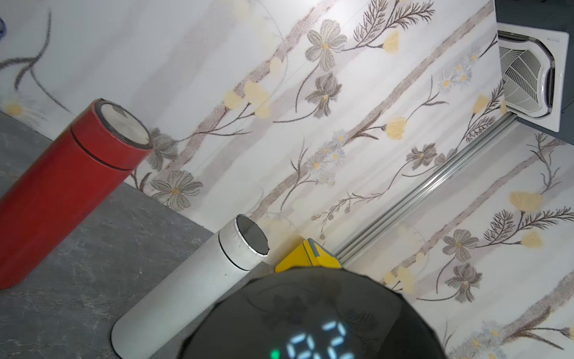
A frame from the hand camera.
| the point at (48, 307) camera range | 13.2 in |
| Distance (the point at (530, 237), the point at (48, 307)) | 39.7 in |
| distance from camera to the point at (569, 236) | 23.9 in |
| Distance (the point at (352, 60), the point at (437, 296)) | 26.4 in |
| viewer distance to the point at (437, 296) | 28.8 in |
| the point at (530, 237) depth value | 25.9 in |
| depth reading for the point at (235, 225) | 13.0 in |
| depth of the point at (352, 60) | 25.0 in |
